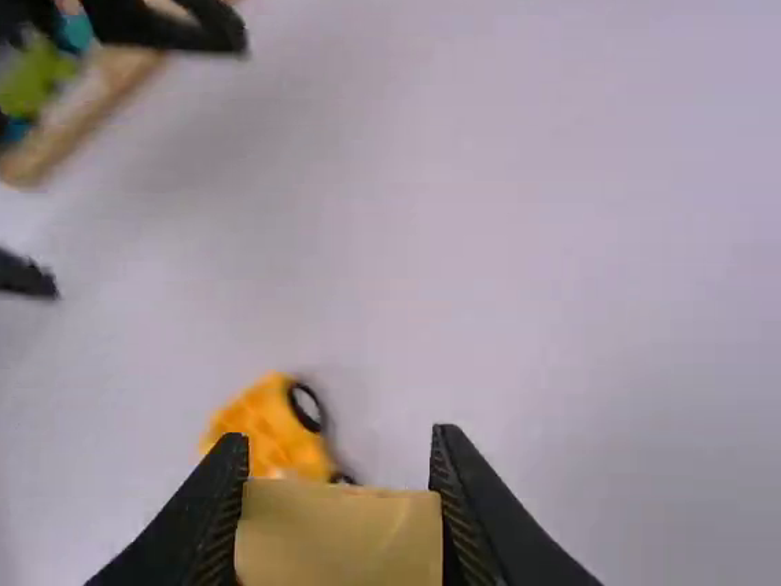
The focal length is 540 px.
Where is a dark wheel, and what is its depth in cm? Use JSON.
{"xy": [306, 406], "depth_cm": 27.7}
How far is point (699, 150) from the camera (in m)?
0.230
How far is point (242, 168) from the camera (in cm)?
34.4
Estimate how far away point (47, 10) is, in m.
0.201
